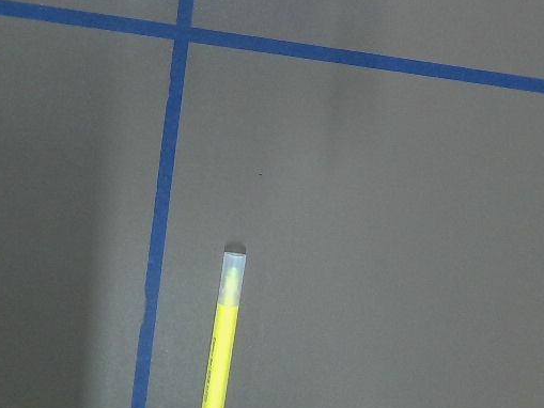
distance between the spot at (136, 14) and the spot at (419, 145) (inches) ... 8.7
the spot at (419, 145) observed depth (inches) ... 14.4
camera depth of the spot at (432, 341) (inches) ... 15.1
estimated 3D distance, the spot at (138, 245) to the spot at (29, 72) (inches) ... 5.4
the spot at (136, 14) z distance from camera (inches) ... 12.8
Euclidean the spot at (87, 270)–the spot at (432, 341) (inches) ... 10.2
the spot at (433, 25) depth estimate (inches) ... 14.1
